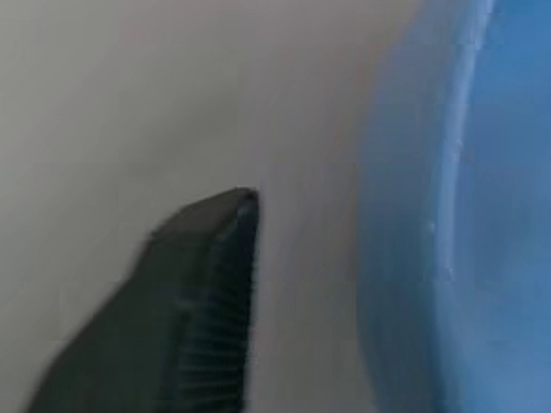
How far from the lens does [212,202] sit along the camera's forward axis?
9.4cm

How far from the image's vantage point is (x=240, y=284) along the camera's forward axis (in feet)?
0.290

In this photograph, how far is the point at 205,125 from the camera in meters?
0.123

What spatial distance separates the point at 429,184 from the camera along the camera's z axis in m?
0.078

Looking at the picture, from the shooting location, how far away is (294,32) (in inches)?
5.13

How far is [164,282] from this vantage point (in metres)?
0.075

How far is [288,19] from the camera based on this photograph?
130mm

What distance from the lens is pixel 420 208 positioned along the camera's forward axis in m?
0.081

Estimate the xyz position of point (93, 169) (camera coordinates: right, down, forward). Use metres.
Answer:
(-0.028, -0.006, 0.115)

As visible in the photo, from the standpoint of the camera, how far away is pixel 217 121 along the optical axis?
124mm
